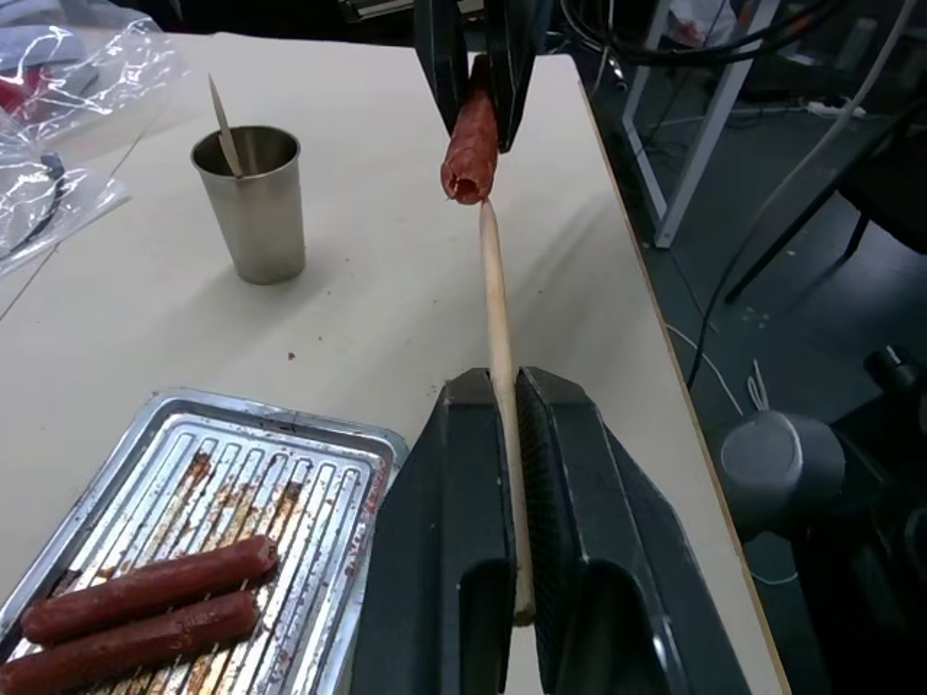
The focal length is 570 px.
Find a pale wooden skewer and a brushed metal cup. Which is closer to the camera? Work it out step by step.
Pale wooden skewer: at (501, 361), depth ≈ 10.0 cm
Brushed metal cup: at (254, 201), depth ≈ 33.9 cm
Compare the depths: 10.0 < 33.9
Answer: pale wooden skewer
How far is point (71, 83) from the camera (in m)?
0.490
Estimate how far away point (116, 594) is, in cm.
22.2
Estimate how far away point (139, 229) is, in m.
0.423
